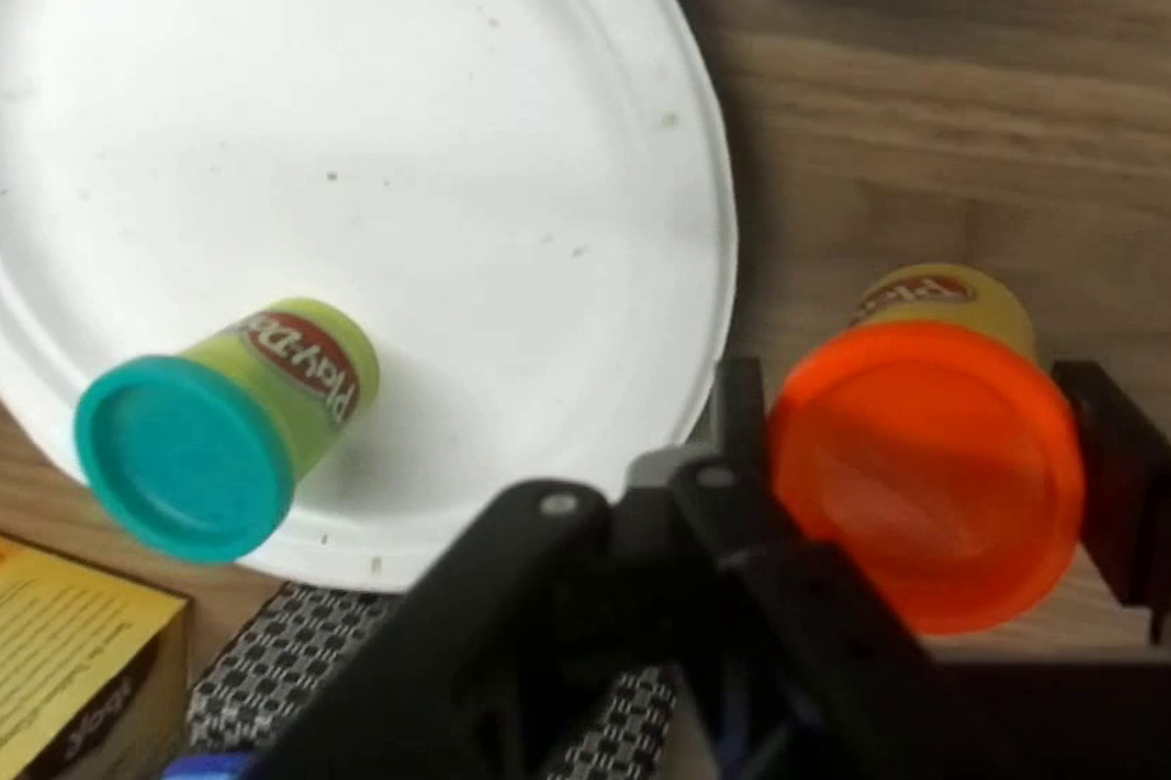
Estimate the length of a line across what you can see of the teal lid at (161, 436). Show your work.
Physical span ≈ 4.9 cm
Opposite edges: (102, 377), (264, 539)
Apparent span = √((264 - 102)² + (539 - 377)²) = 229 px
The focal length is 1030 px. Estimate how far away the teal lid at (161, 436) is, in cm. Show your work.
Depth = focal length × physical span / apparent span = 1030 × 4.9 / 229 = 22.0 cm
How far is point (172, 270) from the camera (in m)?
0.273
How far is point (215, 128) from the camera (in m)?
0.254
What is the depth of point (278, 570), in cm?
28.2
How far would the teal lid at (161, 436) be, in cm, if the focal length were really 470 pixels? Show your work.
Depth = focal length × physical span / apparent span = 470 × 4.9 / 229 = 10.1 cm
